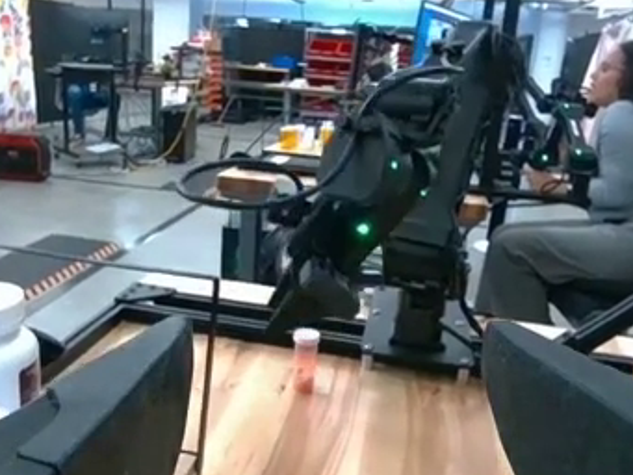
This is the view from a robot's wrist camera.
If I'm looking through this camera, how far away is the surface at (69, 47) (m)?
around 5.24 metres
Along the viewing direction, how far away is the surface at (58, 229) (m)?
around 3.74 metres
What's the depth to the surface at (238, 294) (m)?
around 0.82 metres
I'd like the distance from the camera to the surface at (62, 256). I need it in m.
around 3.12 metres
